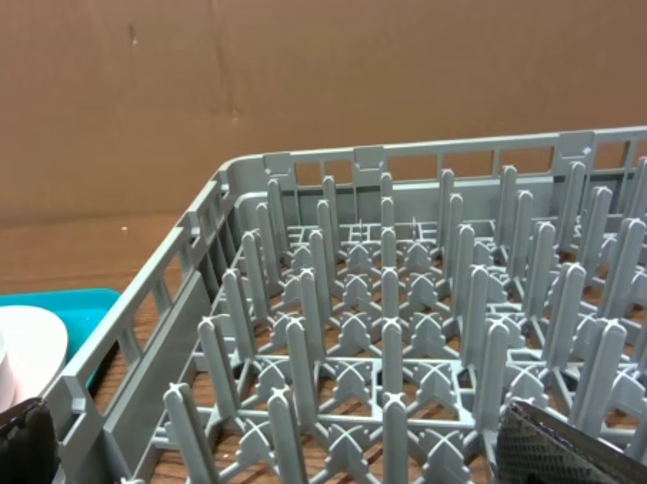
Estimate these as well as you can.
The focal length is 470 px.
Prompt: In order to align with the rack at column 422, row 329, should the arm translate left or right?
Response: right

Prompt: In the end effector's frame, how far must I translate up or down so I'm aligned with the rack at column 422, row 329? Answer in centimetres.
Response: 11.4 cm down

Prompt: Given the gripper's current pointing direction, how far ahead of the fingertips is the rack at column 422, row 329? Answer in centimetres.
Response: 20.8 cm

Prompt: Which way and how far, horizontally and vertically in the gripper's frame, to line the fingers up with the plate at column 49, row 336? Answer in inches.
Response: 7.7 in to the left, then 6.2 in down

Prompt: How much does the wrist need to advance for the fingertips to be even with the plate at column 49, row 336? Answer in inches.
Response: 10.2 in

